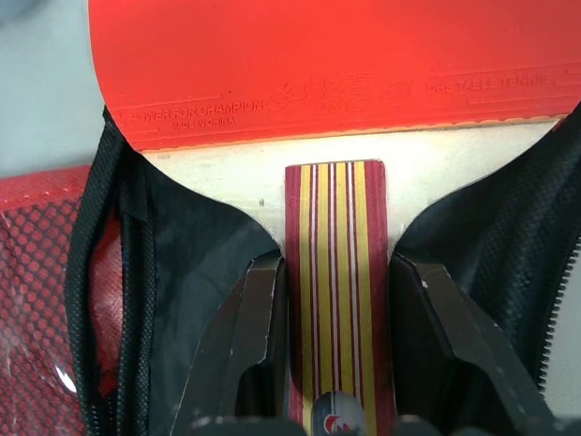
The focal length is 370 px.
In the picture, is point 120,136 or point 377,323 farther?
point 120,136

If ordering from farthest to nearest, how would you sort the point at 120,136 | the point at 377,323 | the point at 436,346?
the point at 120,136 → the point at 377,323 → the point at 436,346

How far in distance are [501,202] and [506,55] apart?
3.8 centimetres

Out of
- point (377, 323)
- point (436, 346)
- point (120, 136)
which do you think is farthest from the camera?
point (120, 136)

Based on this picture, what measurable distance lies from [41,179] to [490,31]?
0.15 m

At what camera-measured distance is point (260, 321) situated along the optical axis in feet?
0.22

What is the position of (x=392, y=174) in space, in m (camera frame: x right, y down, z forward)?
(0.025, -0.011, 0.091)

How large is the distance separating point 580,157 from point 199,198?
108mm

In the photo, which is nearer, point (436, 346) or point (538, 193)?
point (436, 346)

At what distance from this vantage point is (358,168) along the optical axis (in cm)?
8.9

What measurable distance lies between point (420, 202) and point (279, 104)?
4.4 cm

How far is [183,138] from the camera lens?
0.10 m

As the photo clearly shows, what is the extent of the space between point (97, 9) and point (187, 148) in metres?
0.04

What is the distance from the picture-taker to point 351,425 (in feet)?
0.26

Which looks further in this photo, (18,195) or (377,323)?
(18,195)

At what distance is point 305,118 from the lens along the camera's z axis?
0.10 meters

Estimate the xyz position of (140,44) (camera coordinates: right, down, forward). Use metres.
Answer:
(-0.040, -0.046, 0.097)

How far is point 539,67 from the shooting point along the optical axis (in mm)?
88

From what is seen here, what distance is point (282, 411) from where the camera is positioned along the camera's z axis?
0.07 meters

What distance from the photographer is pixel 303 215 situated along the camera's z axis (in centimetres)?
9.0

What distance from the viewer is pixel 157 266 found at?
125 millimetres

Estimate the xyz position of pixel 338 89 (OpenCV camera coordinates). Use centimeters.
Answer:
(1.2, -3.3, 9.4)
